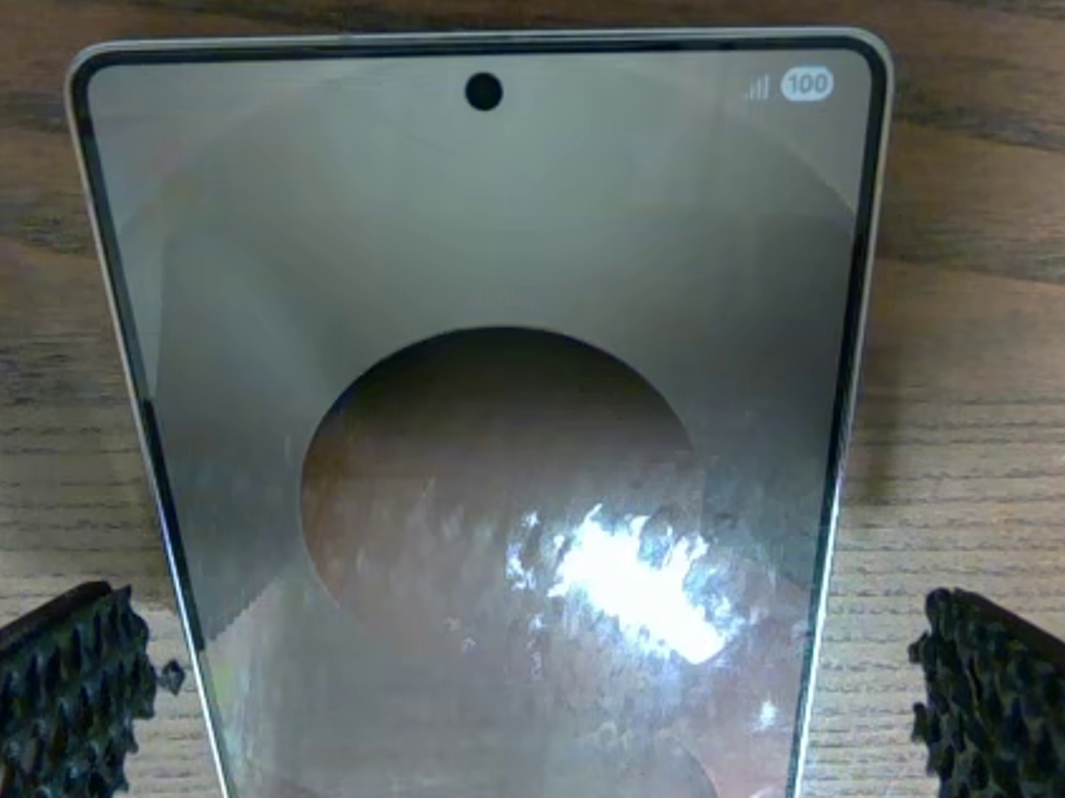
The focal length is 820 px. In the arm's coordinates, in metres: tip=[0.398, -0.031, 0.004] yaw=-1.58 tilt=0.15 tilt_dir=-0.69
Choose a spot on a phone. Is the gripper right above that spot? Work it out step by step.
Phone: at (489, 247)
Where the gripper would land: (537, 599)
Error right in the image ~ -0.005 m
Error up in the image ~ 0.044 m
Image right, in the arm's axes = (cos(yaw), sin(yaw)) = (cos(-1.58), sin(-1.58)) = (-0.009, -1.000)
Image up, in the arm's axes = (-sin(yaw), cos(yaw)) = (1.000, -0.009)
Move = error right * image right + error up * image up = -0.005 * (-0.009, -1.000) + 0.044 * (1.000, -0.009) = (0.044, 0.005) m
New position = tip + move = (0.398, -0.031) + (0.044, 0.005) = (0.442, -0.026) m
Distance to move = sqrt(0.044**2 + 0.005**2) = 0.044 m
Lined up (within 0.02 m)? 0.044 >= 0.02, so no
